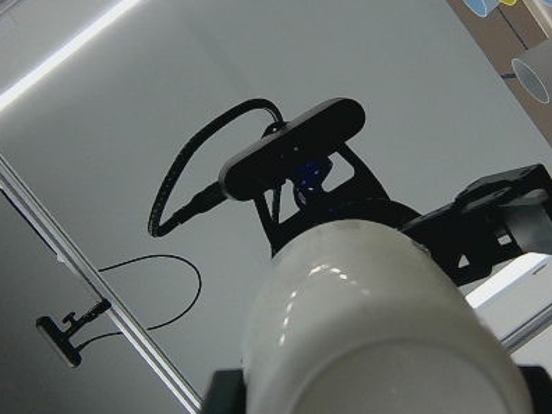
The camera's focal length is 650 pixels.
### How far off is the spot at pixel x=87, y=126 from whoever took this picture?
Approximately 2546 mm.

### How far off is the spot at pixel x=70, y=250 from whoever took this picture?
Approximately 1373 mm.

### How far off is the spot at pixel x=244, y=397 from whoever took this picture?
Approximately 146 mm.

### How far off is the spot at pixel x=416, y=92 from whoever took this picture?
Approximately 2482 mm.

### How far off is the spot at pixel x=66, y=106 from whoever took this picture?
Approximately 2536 mm.

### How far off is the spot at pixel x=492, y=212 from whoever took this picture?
Approximately 289 mm.

